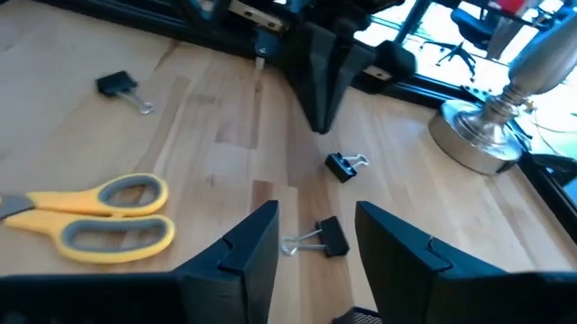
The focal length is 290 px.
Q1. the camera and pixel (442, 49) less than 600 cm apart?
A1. yes

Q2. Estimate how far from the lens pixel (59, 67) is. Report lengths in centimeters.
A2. 29.9 cm or so.

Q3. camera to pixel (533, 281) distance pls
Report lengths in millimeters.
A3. It's 38 mm away.

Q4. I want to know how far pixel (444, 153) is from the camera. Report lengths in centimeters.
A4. It's 41.2 cm away.

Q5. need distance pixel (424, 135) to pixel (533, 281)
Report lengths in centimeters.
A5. They're about 42.2 cm apart.

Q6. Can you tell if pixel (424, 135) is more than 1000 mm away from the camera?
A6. no

